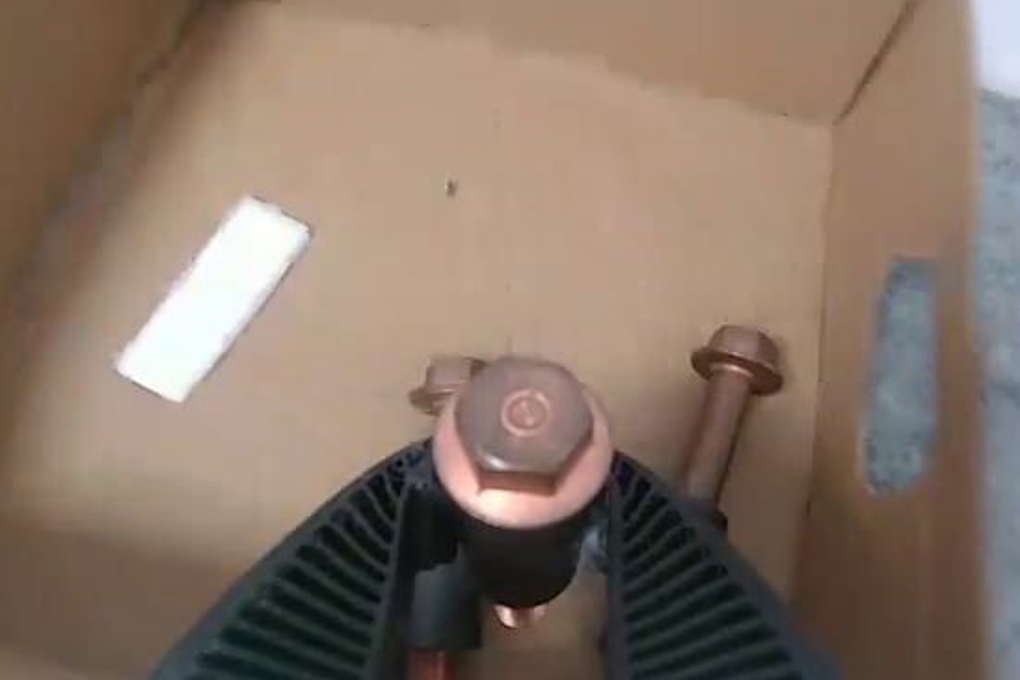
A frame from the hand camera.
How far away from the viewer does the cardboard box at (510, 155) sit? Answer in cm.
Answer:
The depth is 22.4 centimeters.
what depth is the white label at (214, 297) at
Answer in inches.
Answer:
Estimated at 7.7 inches.
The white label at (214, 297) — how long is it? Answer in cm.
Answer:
Maybe 5.2 centimeters.
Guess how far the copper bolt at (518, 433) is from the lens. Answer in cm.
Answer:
Its depth is about 10.5 centimeters.
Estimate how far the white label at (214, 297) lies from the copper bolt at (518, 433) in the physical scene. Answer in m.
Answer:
Around 0.120 meters.
